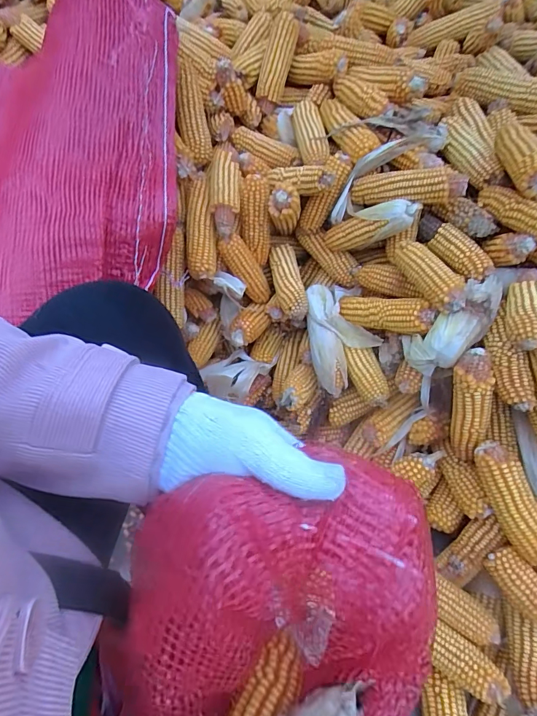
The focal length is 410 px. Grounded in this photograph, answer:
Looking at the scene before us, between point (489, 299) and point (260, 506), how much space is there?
429mm

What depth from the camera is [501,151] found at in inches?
21.29

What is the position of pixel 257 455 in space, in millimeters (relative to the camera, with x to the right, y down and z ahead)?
(-6, 52, 221)

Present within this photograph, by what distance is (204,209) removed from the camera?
23.77 inches

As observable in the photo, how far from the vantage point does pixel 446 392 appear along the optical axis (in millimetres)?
542

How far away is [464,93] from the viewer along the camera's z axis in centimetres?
65.1

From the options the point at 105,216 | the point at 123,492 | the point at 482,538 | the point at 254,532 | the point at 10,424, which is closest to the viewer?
the point at 254,532

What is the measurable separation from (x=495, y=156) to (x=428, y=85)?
0.263 m

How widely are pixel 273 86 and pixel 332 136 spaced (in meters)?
0.147

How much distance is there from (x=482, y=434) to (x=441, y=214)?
312mm

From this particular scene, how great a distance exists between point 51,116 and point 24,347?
391mm

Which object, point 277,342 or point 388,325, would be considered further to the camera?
point 277,342

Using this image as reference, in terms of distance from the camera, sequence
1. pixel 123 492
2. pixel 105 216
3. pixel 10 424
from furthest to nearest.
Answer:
pixel 105 216
pixel 123 492
pixel 10 424

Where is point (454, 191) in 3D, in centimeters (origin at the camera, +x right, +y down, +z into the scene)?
(24.5, -21.9, 54.2)

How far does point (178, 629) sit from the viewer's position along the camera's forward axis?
0.711 feet

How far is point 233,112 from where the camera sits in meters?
0.652

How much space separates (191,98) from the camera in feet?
1.903

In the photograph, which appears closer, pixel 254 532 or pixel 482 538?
pixel 254 532

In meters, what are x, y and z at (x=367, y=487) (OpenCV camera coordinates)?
(0.054, 0.071, 0.224)

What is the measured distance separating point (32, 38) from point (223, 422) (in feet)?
2.821

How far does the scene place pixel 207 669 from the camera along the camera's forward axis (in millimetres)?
230

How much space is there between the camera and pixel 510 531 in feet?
1.610
